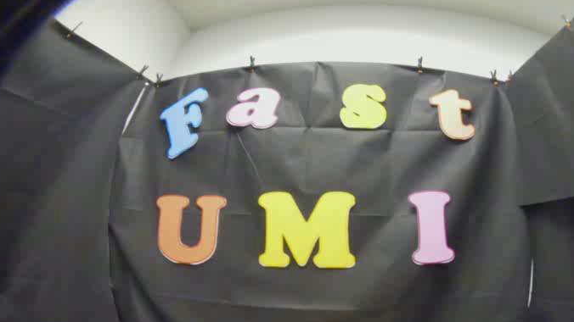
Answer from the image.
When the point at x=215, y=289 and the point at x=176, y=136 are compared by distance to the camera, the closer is the point at x=215, y=289.
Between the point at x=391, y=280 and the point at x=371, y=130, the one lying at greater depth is the point at x=371, y=130.
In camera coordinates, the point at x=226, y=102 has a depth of 123 cm.
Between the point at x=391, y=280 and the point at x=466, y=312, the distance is 35 cm.
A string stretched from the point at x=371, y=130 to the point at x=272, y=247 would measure 65 cm.
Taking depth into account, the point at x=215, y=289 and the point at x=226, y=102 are 90 cm apart.
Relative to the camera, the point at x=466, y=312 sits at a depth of 70 cm.
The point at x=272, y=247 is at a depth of 97 cm.
